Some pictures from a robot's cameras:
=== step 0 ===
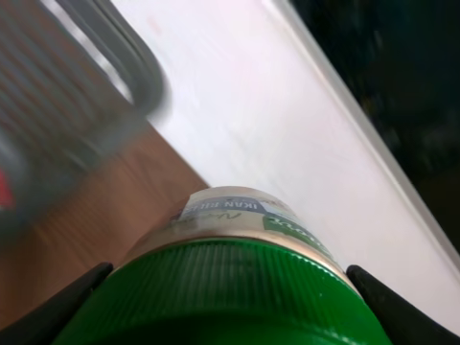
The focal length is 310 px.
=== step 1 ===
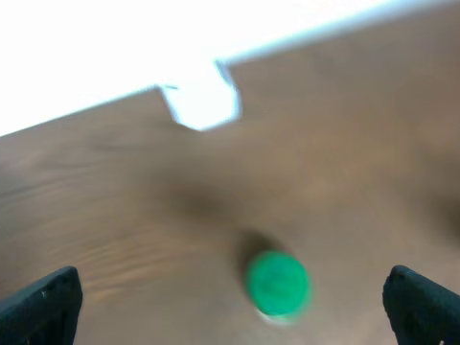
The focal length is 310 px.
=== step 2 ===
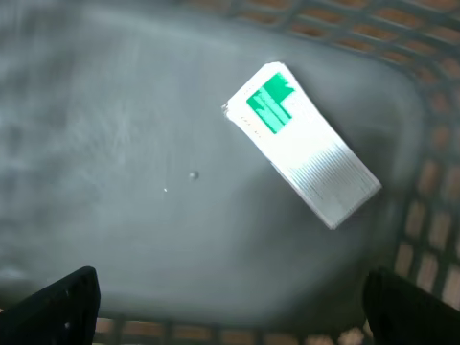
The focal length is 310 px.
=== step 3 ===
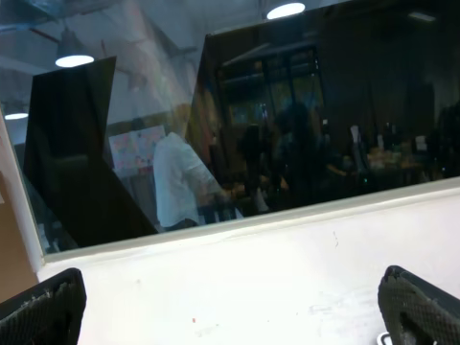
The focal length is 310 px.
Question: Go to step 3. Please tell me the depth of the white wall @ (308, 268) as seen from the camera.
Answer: ~69.0 cm

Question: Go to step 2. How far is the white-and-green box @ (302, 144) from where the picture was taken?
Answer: ~22.5 cm

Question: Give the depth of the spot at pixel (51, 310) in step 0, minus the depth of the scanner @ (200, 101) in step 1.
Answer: -43.4 cm

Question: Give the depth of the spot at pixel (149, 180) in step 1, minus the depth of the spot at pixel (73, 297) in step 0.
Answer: 43.2 cm

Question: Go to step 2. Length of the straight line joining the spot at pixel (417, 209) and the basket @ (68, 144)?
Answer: ~27.4 cm

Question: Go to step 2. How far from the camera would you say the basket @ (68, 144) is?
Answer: ~22.5 cm

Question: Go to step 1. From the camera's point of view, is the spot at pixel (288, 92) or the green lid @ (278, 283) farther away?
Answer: The spot at pixel (288, 92)

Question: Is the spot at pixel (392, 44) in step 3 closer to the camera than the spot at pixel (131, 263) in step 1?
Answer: No

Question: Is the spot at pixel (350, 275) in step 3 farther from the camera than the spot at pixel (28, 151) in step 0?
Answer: Yes

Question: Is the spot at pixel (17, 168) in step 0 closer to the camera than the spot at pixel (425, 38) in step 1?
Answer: Yes

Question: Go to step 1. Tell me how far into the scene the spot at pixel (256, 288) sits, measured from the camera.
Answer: ~37.8 cm

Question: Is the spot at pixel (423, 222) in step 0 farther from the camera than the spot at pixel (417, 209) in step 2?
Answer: Yes

